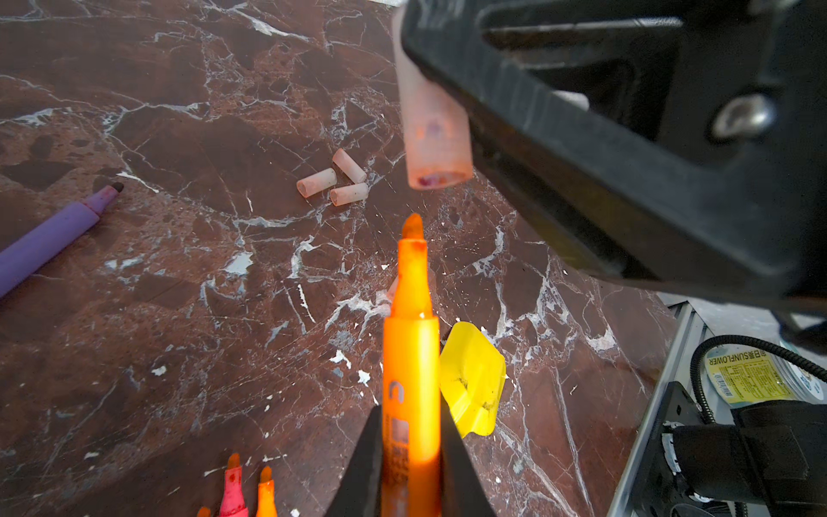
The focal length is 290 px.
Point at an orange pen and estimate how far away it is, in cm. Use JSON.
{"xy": [411, 481], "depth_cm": 6.2}
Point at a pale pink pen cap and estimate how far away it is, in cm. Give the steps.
Position in the image: (317, 182)
Edge pixels: (298, 190), (335, 174)
Span in the image = √((335 − 298)² + (190 − 174)²) = 40 px
Physical span ≈ 3.7 cm
Distance from the camera = focal length × physical span / span in the image = 290 × 3.7 / 40 = 26.8 cm
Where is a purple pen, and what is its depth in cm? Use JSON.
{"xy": [67, 225], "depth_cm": 17.5}
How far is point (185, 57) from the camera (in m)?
0.279
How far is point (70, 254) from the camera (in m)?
0.179
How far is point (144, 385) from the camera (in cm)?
16.9
